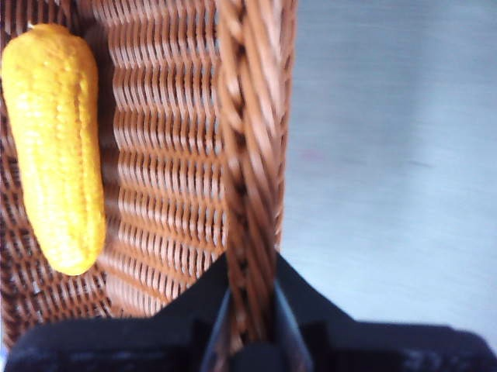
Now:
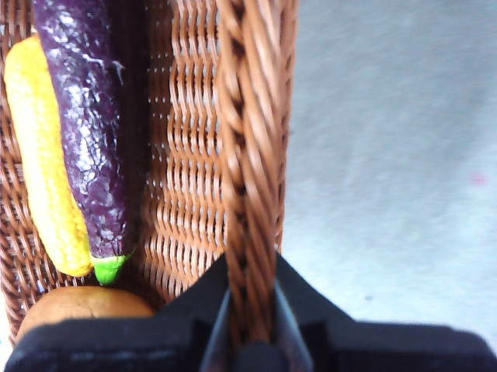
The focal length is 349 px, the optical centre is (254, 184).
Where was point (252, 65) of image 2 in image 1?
moved
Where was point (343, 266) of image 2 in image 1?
hidden
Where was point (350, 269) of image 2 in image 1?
hidden
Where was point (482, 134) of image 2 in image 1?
[309, 115]
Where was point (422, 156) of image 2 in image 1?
hidden
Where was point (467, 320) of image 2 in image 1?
[332, 282]
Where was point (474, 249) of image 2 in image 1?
[324, 217]
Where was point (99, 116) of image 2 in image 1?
out of view
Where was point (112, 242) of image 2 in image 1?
out of view
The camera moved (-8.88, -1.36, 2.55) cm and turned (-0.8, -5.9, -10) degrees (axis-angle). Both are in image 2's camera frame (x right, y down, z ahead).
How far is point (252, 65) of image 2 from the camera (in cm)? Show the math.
Same point in image 1: it moved, so can't triangulate
Estimated depth ~ 8.5 cm
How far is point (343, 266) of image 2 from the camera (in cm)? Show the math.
Same point in image 1: hidden, so can't triangulate
Estimated depth ~ 32.3 cm
